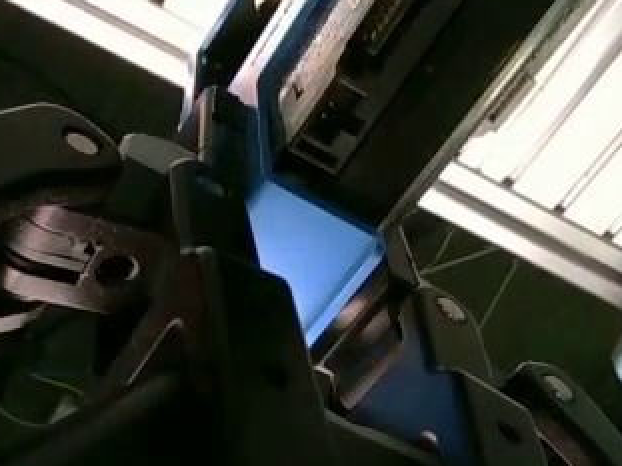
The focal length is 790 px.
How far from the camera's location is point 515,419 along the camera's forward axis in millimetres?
105

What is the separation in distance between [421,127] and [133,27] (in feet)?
1.137

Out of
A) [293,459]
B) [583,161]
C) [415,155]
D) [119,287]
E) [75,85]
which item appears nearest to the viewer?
[293,459]

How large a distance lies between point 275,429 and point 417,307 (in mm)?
53

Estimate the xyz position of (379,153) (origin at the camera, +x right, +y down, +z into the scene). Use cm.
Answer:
(1.1, -1.3, 13.2)

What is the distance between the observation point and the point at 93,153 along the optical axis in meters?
0.109

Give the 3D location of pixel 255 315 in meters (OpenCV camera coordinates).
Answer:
(-0.007, 0.009, 0.091)

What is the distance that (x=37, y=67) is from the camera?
1269 mm

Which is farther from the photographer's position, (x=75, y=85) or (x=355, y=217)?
(x=75, y=85)

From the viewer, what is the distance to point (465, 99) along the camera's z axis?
12.7cm

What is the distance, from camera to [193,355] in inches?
3.44

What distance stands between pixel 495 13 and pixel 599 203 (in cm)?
42.3

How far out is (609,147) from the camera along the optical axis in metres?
0.498

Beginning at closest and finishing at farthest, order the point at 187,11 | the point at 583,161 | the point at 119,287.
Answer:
the point at 119,287
the point at 187,11
the point at 583,161

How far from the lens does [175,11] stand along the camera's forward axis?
437mm

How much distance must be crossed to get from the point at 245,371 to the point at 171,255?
28 millimetres

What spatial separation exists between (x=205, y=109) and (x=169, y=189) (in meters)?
0.042

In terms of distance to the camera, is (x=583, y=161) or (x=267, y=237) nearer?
(x=267, y=237)

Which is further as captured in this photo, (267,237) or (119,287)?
(267,237)

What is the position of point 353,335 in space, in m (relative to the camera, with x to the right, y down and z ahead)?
(0.007, 0.017, 0.135)

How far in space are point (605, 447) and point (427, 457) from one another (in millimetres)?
33

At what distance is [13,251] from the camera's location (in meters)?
0.102

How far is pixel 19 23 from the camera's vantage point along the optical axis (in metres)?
1.231
